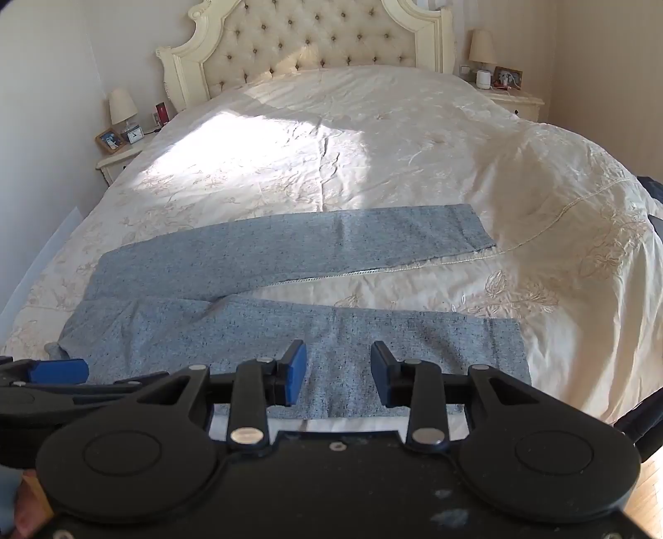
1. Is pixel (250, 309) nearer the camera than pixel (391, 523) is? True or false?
False.
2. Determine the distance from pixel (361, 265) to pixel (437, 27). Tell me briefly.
Best guess: 178.7 centimetres.
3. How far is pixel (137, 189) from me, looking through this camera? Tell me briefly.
Roughly 86.3 centimetres from the viewpoint.
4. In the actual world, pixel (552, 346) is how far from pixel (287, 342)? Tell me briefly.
Looks like 38.7 centimetres.
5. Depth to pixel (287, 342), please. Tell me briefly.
Approximately 42.7 centimetres.
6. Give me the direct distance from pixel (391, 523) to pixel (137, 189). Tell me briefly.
About 113.2 centimetres, straight-line.
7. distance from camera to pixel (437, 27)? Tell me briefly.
Close to 137.0 centimetres.
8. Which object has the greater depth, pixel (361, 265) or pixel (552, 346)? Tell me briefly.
I'd go with pixel (361, 265).
